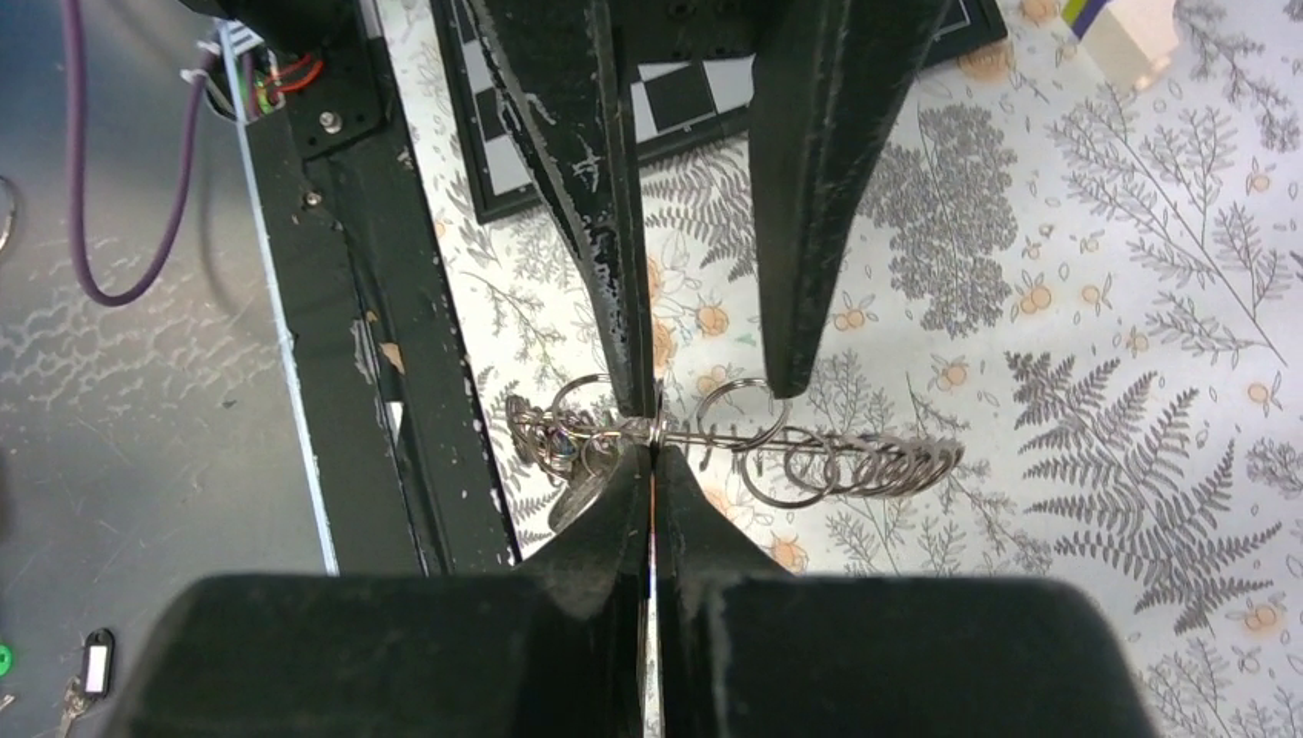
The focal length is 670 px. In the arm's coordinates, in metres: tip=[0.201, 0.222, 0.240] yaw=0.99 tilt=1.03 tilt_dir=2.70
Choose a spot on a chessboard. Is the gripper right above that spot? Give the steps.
Chessboard: pixel (690, 93)
Going straight down, the gripper lands at: (755, 463)
Error right in the picture ~ -0.029 m
Error up in the picture ~ 0.215 m
Picture right, in the arm's axes = (cos(yaw), sin(yaw)) = (cos(0.99), sin(0.99)) = (0.549, 0.836)
Picture up, in the arm's axes = (-sin(yaw), cos(yaw)) = (-0.836, 0.549)
Move = error right * picture right + error up * picture up = -0.029 * (0.549, 0.836) + 0.215 * (-0.836, 0.549) = (-0.196, 0.094) m
New position = tip + move = (0.201, 0.222) + (-0.196, 0.094) = (0.005, 0.316) m
Length of the move = sqrt((-0.196)**2 + 0.094**2) = 0.217 m
Lined up (within 0.02 m)? 0.217 >= 0.02, so no
